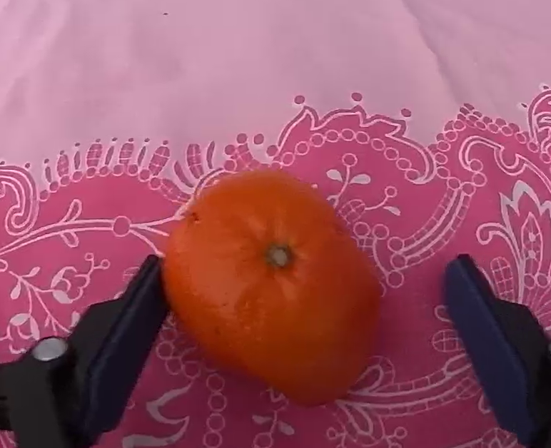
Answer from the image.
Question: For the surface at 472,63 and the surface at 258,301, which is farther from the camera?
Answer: the surface at 472,63

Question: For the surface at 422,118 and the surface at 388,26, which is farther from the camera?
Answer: the surface at 388,26

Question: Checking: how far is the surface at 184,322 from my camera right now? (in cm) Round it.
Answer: approx. 10cm

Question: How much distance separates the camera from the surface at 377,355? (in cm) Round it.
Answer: approx. 11cm

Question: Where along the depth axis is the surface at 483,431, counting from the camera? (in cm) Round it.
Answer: approx. 10cm

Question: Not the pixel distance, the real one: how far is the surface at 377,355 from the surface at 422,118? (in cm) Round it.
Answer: approx. 9cm

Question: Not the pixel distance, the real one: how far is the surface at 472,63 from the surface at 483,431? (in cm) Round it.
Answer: approx. 14cm

